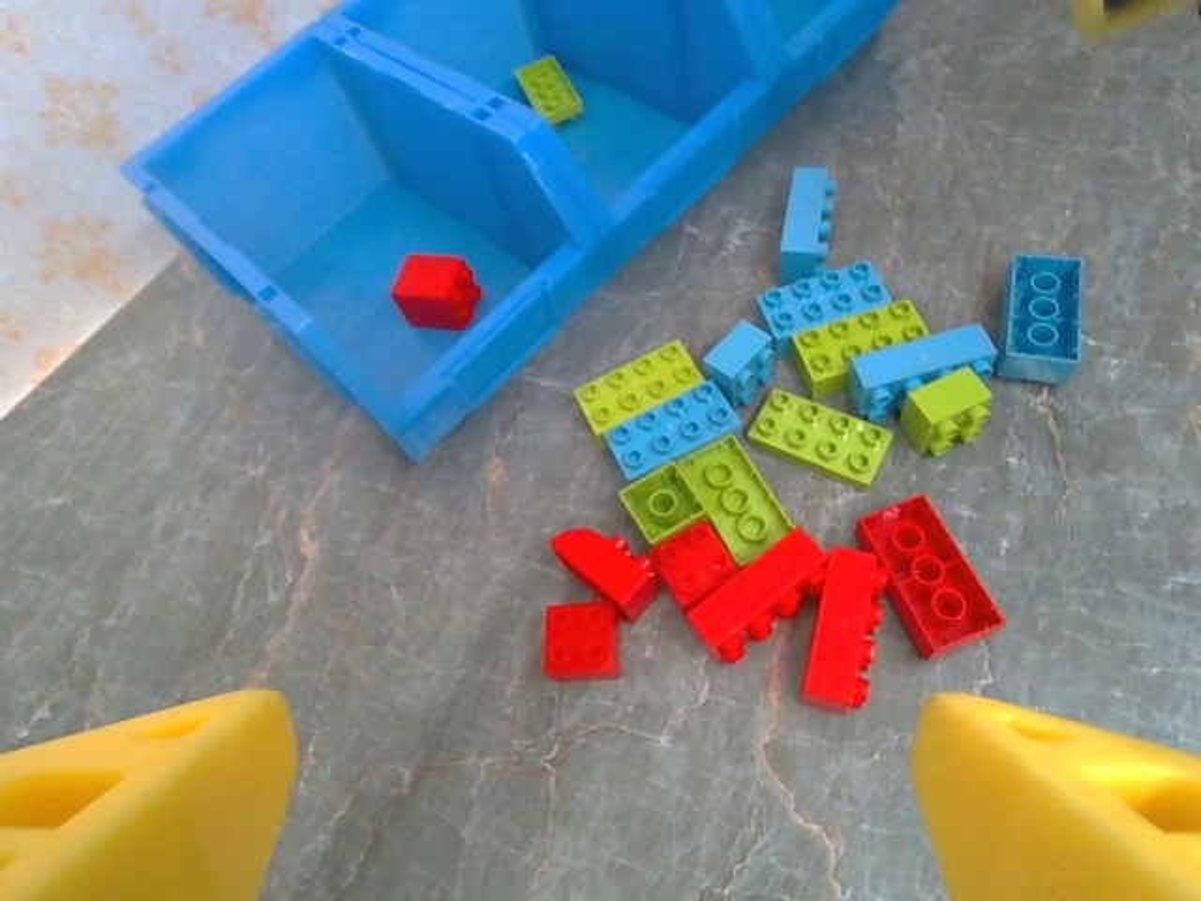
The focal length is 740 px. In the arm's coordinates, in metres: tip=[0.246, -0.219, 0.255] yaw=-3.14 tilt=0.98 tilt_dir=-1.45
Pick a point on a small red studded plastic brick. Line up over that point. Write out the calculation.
Small red studded plastic brick: at (582, 629)
Where the gripper would land: (711, 826)
Error right in the image ≈ -0.050 m
Error up in the image ≈ 0.079 m
Image right, in the arm's axes = (cos(yaw), sin(yaw)) = (cos(-3.14), sin(-3.14)) = (-1.000, -0.002)
Image up, in the arm's axes = (-sin(yaw), cos(yaw)) = (0.002, -1.000)
Move = error right × image right + error up × image up = -0.050 × (-1.000, -0.002) + 0.079 × (0.002, -1.000) = (0.050, -0.079) m
Target = tip + move = (0.246, -0.219) + (0.050, -0.079) = (0.296, -0.298) m
Distance to move = √(0.050² + (-0.079)²) = 0.093 m
Lined up before the move (within 0.02 m)? 0.093 ≥ 0.02, so no
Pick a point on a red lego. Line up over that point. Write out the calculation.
Red lego: at (944, 605)
Where the gripper would land: (711, 826)
Error right in the image ≈ 0.105 m
Error up in the image ≈ 0.082 m
Image right, in the arm's axes = (cos(yaw), sin(yaw)) = (cos(-3.14), sin(-3.14)) = (-1.000, -0.002)
Image up, in the arm's axes = (-sin(yaw), cos(yaw)) = (0.002, -1.000)
Move = error right × image right + error up × image up = 0.105 × (-1.000, -0.002) + 0.082 × (0.002, -1.000) = (-0.105, -0.082) m
Target = tip + move = (0.246, -0.219) + (-0.105, -0.082) = (0.141, -0.301) m
Distance to move = √((-0.105)² + (-0.082)²) = 0.133 m
Lined up before the move (within 0.02 m)? 0.133 ≥ 0.02, so no
